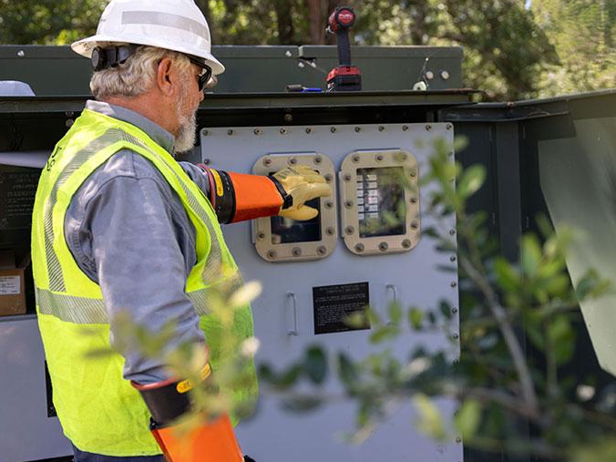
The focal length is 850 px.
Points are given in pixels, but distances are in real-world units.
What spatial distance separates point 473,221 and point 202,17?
62.2 inches

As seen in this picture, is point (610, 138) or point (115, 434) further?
point (610, 138)

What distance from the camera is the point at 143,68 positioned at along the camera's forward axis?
2053 mm

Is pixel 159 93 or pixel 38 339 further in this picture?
pixel 38 339

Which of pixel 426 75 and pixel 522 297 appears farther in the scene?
pixel 426 75

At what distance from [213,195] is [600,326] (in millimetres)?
1574

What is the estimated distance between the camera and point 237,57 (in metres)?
3.41

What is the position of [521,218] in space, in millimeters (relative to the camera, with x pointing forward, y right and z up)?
(3527, 875, 52)

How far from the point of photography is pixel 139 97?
2.04 meters

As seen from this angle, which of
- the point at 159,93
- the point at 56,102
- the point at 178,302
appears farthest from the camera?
the point at 56,102

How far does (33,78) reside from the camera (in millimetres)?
3217

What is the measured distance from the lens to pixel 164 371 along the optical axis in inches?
65.7

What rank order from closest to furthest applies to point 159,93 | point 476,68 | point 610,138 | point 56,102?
point 159,93, point 56,102, point 610,138, point 476,68

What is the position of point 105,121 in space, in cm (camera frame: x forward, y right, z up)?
(197, -48, 26)

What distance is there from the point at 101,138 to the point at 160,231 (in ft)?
1.09

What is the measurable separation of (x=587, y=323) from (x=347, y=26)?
4.66 feet

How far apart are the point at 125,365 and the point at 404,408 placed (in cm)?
155

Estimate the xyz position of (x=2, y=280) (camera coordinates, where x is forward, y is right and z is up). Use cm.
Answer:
(283, -103, -17)

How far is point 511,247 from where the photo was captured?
351 centimetres

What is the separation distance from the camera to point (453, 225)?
10.4 feet

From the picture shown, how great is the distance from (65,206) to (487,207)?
211 cm

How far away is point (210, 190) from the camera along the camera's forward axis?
2.51m

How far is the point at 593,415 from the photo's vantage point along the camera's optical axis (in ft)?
2.49
